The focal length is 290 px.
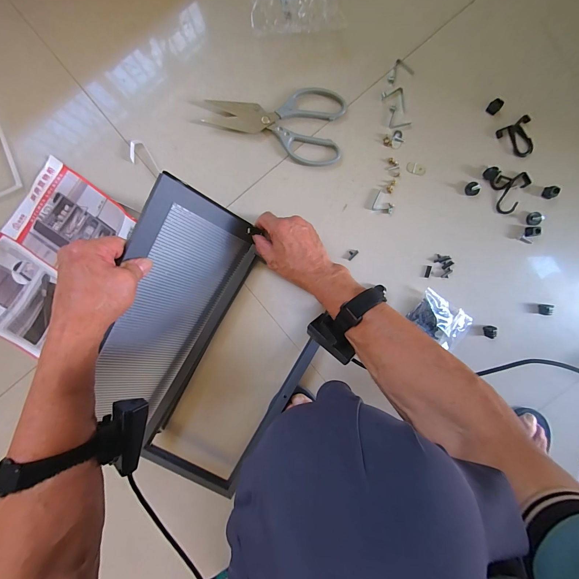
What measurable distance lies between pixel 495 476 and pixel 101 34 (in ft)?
2.23

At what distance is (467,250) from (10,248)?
72.2 centimetres

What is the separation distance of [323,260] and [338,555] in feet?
0.98

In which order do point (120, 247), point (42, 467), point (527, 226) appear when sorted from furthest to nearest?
point (527, 226) > point (120, 247) > point (42, 467)

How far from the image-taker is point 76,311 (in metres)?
0.27

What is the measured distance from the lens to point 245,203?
450 millimetres

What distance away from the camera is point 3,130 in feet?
1.40

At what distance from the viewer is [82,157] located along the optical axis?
43.5cm

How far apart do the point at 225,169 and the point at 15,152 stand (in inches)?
12.20

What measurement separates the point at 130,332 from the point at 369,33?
0.54 metres

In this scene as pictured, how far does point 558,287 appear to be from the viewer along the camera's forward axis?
0.47 meters

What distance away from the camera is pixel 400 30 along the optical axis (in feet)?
1.41

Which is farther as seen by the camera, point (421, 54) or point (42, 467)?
point (421, 54)

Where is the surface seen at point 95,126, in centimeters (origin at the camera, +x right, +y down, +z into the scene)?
(-29.0, -24.3, 43.2)

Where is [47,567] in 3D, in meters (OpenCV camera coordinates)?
(-0.196, 0.225, 0.230)

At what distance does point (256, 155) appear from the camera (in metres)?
0.45

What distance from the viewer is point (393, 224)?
1.508ft

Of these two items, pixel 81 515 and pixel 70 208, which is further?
pixel 70 208

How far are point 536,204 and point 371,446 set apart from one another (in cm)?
53.4

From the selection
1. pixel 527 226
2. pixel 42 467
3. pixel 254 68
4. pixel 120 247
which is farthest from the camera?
pixel 527 226

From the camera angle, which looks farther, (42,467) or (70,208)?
(70,208)

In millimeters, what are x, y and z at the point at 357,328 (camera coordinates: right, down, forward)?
(76, 44, 324)

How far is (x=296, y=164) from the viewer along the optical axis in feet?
1.47
